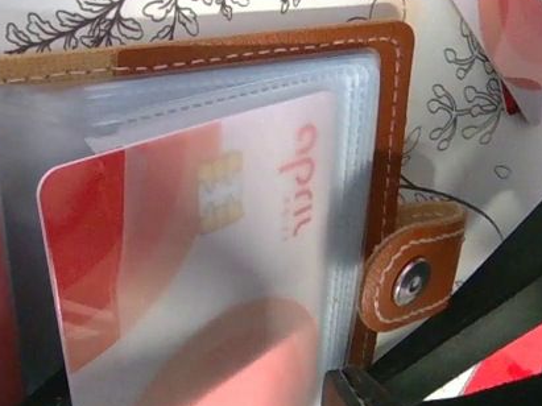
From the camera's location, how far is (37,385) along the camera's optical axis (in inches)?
3.24

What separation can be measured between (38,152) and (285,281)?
0.053m

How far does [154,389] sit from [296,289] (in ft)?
0.108

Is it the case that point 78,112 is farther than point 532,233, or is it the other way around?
point 532,233

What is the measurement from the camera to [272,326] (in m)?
0.109

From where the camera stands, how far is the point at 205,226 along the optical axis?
88mm

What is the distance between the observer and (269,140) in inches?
3.62

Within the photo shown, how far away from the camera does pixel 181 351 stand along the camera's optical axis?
9.4 centimetres

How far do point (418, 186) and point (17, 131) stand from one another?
89 mm

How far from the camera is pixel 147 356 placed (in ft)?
0.291

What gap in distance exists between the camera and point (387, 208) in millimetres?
120

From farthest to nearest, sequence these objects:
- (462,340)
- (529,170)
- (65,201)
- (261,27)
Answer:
1. (529,170)
2. (462,340)
3. (261,27)
4. (65,201)

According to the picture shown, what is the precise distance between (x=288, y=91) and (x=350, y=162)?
0.88 inches

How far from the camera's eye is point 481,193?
146mm

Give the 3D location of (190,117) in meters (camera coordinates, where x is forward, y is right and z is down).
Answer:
(0.081, -0.012, -0.012)

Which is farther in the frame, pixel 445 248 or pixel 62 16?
pixel 445 248

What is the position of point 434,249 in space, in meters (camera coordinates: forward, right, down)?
(0.111, 0.030, 0.009)

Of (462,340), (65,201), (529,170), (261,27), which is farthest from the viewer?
(529,170)

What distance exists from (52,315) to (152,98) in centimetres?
3.5

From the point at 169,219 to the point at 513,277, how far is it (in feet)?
0.255

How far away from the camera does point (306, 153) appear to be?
0.328 feet

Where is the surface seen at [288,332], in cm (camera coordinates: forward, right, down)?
(11.4, 0.3, 2.5)

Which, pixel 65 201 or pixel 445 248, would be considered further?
pixel 445 248
